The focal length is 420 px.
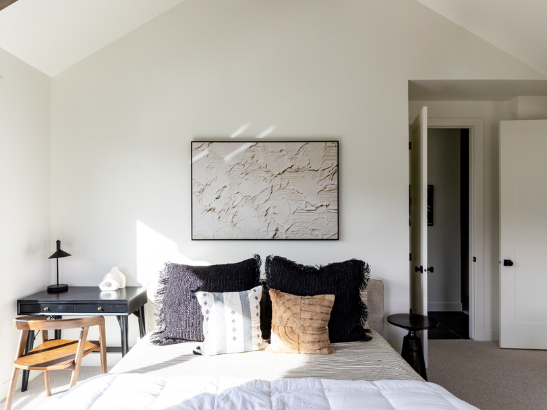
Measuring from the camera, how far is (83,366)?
3323mm

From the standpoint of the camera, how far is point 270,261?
112 inches

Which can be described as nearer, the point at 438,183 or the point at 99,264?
the point at 99,264

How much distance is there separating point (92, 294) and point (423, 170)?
8.54 feet

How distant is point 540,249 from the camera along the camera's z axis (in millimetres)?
3830

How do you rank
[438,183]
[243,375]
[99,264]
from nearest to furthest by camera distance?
1. [243,375]
2. [99,264]
3. [438,183]

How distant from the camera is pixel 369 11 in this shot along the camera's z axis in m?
3.31

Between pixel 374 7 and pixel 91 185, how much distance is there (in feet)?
8.72

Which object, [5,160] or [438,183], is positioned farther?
[438,183]

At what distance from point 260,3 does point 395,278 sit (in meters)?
2.42

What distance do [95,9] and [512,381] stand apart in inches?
160

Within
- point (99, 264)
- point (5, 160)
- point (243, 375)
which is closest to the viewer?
point (243, 375)

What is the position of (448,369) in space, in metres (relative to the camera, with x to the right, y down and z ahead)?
(1.42, 1.33, 3.40)

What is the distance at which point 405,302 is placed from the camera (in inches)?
130

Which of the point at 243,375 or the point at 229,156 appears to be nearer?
the point at 243,375

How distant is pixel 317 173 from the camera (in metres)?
3.24

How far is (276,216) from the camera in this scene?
325 centimetres

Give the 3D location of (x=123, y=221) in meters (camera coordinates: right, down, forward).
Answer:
(-1.19, 0.13, 3.29)

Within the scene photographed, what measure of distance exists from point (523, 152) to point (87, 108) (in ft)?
12.6

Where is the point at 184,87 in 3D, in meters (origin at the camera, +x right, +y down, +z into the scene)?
(-0.71, -0.93, 3.29)

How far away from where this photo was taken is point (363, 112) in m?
3.28

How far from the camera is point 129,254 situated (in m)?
3.29

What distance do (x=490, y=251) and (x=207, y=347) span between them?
306 cm
